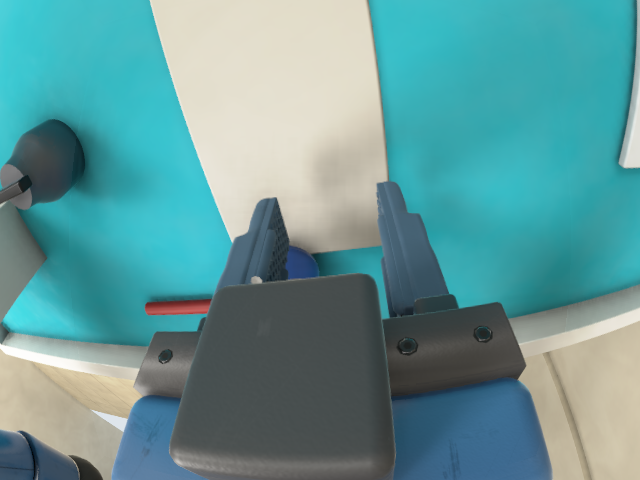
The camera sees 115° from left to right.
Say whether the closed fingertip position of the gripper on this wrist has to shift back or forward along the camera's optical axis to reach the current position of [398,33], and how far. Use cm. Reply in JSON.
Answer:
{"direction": "back", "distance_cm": 3.2}

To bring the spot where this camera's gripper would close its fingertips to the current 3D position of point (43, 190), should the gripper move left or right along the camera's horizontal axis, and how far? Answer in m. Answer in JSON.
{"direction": "left", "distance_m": 0.172}

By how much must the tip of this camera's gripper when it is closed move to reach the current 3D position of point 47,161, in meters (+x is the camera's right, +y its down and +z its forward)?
(-0.166, -0.033, -0.022)

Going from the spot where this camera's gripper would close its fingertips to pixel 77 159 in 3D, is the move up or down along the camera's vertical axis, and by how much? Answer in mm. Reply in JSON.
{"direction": "up", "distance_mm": 38}

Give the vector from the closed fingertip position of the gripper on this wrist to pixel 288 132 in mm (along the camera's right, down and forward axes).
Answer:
(-21, -42, 1)

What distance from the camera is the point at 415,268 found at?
97 millimetres

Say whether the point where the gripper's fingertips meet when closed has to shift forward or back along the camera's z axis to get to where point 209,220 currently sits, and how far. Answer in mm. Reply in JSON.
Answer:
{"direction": "forward", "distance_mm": 39}

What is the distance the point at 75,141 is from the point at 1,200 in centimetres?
6.2

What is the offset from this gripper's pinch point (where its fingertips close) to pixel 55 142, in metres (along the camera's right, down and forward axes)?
(-0.165, -0.046, -0.018)

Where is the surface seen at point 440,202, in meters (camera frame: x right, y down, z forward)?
(0.073, -0.023, 0.183)

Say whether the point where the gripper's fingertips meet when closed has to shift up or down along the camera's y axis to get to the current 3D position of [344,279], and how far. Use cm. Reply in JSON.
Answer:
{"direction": "down", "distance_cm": 2.0}

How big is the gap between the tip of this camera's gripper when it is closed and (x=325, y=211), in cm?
3.0

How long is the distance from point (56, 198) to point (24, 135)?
1.88 inches

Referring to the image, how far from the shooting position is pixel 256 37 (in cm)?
12.8

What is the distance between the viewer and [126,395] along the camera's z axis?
291.1 cm

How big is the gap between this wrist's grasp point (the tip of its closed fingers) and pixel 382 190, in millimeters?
31

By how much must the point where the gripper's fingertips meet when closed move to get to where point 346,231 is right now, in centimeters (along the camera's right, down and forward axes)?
(1.1, 0.8, 3.9)

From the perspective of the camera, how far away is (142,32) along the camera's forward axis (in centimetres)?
12.3

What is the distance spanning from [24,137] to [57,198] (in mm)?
47

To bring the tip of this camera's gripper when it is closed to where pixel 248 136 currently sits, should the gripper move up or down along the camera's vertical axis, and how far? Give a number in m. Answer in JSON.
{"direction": "up", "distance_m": 0.041}
